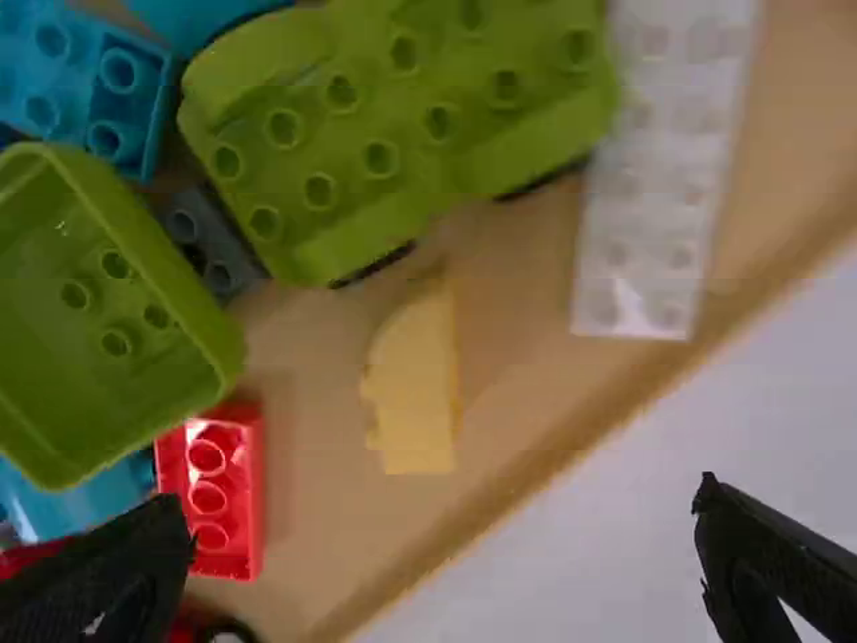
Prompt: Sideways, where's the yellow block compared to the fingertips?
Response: It's 6 millimeters to the left.

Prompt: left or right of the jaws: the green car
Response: Easy: left.

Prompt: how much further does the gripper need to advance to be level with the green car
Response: Around 61 millimeters forward.

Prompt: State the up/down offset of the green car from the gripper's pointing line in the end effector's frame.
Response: 62 millimeters up in the tool frame.

